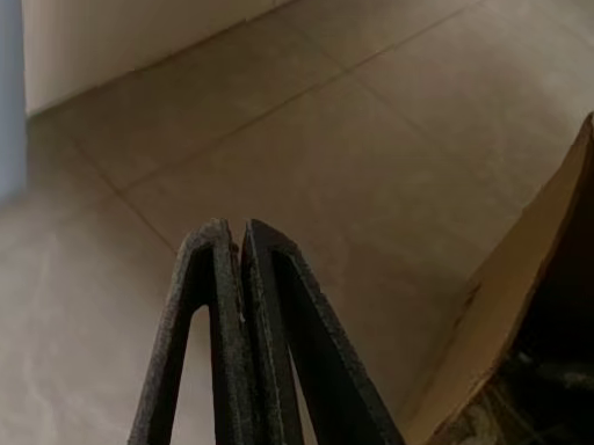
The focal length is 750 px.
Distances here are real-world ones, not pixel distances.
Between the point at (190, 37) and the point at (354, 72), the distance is thirty-eight centimetres.
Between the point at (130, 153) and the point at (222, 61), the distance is thirty-two centimetres.
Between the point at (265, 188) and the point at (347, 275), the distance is twenty-two centimetres.
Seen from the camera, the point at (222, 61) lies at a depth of one hundred fifty-three centimetres.
